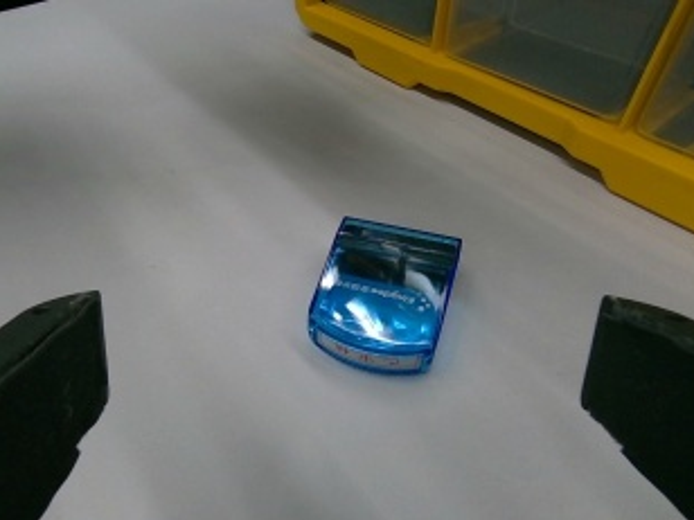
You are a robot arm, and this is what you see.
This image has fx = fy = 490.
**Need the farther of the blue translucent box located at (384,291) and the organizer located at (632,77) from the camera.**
The organizer.

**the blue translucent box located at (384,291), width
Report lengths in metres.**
Close to 0.046 metres.

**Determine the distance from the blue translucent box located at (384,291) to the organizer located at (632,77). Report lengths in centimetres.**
Estimated: 15.8 centimetres.

